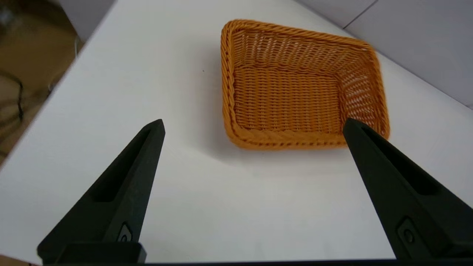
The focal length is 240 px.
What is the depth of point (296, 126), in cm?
45.0
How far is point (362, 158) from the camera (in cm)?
10.6
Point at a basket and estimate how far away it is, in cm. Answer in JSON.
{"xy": [303, 83], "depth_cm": 47.2}
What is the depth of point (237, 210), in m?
0.391
